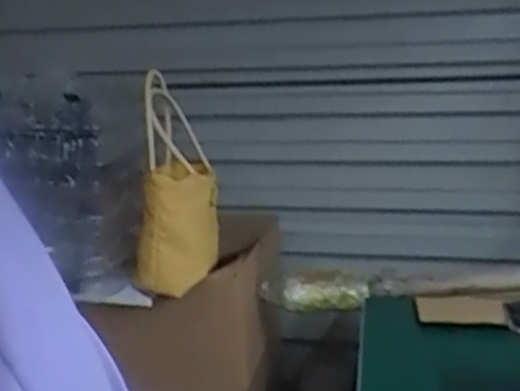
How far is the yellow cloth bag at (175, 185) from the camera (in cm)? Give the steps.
Edges: (157, 70), (144, 290)
True size ≈ 26.8 cm
Size in pixels = √((157 − 144)² + (290 − 70)²) = 220 px
Focal length ≈ 730 px
Depth = focal length × true size ÷ size in pixels = 730 × 26.8 ÷ 220 = 88.9 cm
